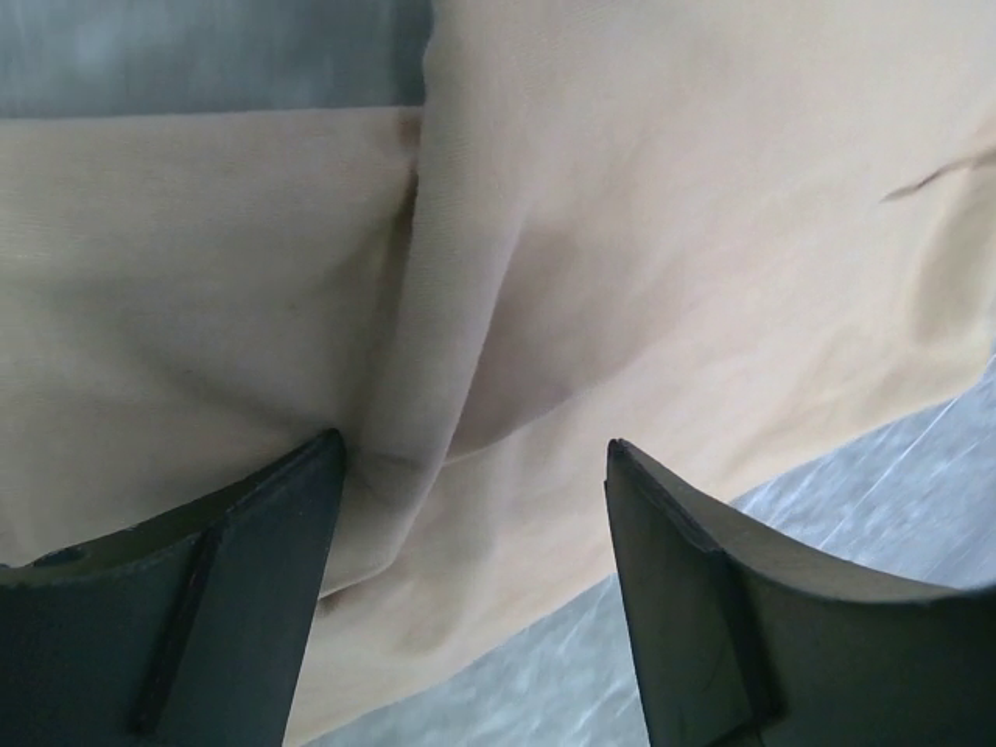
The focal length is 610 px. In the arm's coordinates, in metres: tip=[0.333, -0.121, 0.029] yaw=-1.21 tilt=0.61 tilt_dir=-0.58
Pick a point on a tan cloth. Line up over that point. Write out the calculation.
Tan cloth: at (659, 249)
Going straight down, the gripper lands at: (449, 422)
Offset right in the image: about 0.069 m
Offset up in the image: about 0.035 m
Image right, in the arm's axes = (cos(yaw), sin(yaw)) = (cos(-1.21), sin(-1.21)) = (0.353, -0.936)
Image up, in the arm's axes = (-sin(yaw), cos(yaw)) = (0.936, 0.353)
Move = offset right * image right + offset up * image up = 0.069 * (0.353, -0.936) + 0.035 * (0.936, 0.353) = (0.057, -0.052) m
New position = tip + move = (0.333, -0.121) + (0.057, -0.052) = (0.390, -0.173) m
Distance to move = sqrt(0.057^2 + (-0.052)^2) = 0.077 m
Lined up before moving (within 0.02 m)? 0.077 >= 0.02, so no
